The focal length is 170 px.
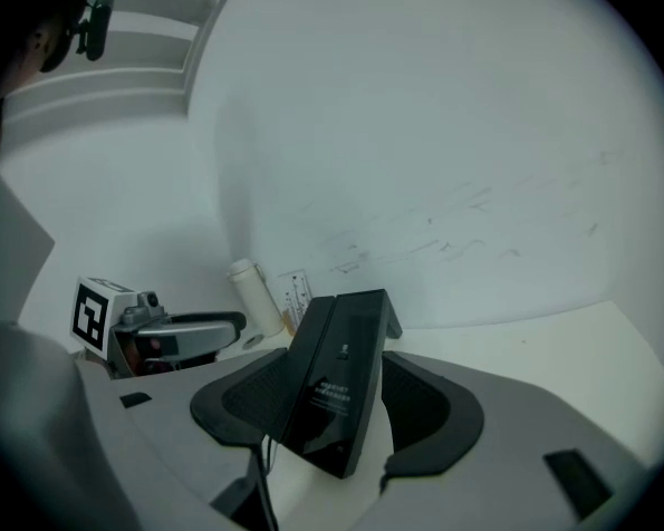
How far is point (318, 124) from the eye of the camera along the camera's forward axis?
8.31 inches

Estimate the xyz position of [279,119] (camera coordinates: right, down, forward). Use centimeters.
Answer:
(-9.4, -26.1, 24.0)

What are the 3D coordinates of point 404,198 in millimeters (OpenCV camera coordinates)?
(90, -84, 193)

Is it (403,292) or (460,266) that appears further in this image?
(403,292)

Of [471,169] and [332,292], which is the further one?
[332,292]

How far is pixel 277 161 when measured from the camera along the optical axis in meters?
0.28

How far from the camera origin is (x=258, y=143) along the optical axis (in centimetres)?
28.3

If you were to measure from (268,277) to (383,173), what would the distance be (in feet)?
1.13

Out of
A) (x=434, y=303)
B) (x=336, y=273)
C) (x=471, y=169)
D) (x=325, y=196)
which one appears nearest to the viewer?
(x=471, y=169)

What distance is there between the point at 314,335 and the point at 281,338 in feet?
0.81

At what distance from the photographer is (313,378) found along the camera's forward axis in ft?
0.48

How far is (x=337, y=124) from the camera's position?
0.20 m

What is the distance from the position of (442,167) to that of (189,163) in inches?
27.95

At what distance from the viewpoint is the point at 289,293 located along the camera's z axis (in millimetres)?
369

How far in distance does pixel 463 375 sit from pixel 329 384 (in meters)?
0.11

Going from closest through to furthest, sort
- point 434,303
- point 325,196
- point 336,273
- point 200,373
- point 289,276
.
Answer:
1. point 200,373
2. point 434,303
3. point 325,196
4. point 336,273
5. point 289,276

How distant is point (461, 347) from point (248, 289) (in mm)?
433

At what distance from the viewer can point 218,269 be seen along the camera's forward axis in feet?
1.55

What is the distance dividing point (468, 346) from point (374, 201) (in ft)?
0.76

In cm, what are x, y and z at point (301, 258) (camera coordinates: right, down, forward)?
(-5.8, -1.4, 32.3)

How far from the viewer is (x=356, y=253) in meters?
0.26

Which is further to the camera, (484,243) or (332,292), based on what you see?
(332,292)

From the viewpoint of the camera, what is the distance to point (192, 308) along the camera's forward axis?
39.9 cm
